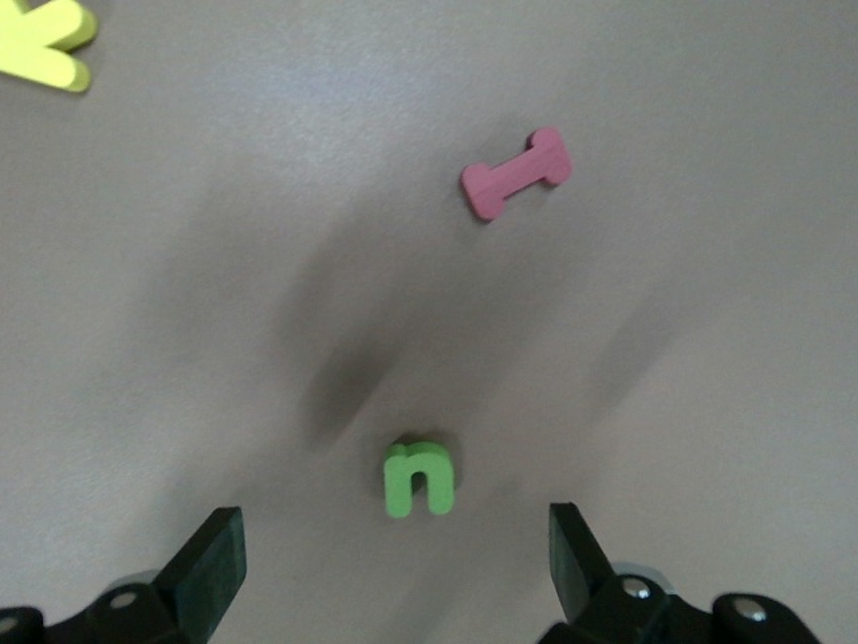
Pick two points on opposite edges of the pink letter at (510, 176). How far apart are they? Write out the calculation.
True size ~ 3.4 cm
Endpoints: (467, 200), (566, 147)
Apparent size = sqrt((566 - 467)**2 + (200 - 147)**2) = 112 px
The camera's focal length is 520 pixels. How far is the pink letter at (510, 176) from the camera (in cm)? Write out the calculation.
Distance = focal length * true size / apparent size = 520 * 3.4 / 112 = 15.8 cm
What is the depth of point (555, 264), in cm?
17.0
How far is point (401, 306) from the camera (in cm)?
16.7
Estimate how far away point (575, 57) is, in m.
0.156
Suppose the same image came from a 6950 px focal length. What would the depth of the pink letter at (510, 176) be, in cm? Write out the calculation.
Distance = focal length * true size / apparent size = 6950 * 3.4 / 112 = 211.0 cm
